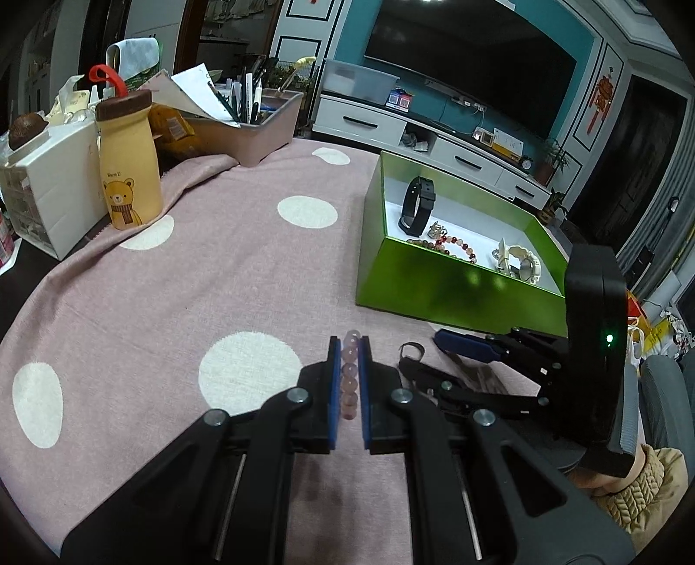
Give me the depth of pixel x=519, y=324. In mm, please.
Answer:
230 millimetres.
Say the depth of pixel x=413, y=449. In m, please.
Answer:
0.058 metres.
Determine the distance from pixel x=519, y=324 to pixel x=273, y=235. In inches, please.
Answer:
10.6 inches.
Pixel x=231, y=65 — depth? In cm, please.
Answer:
244.3 centimetres.
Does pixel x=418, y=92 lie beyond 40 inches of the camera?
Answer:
Yes.
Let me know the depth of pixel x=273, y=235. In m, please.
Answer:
0.264 metres.
